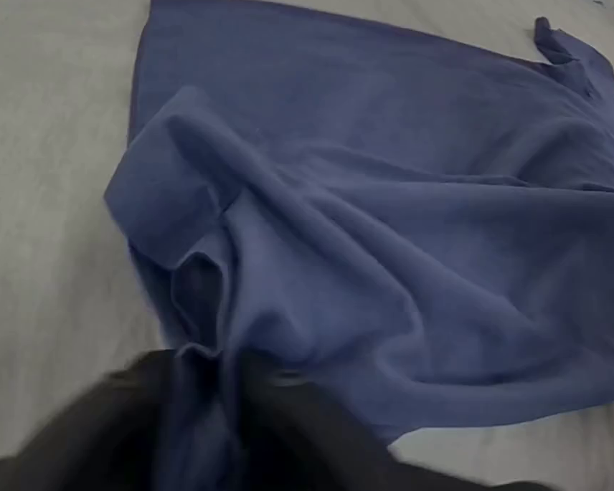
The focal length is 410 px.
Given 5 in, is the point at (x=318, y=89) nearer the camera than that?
No.
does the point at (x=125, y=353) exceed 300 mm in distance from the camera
No.
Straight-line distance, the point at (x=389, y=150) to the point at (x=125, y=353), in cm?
16.1 cm.
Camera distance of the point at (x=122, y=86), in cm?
19.0 cm.
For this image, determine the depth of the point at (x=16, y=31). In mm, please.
186 mm.
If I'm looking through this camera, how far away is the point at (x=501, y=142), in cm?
24.8 cm.
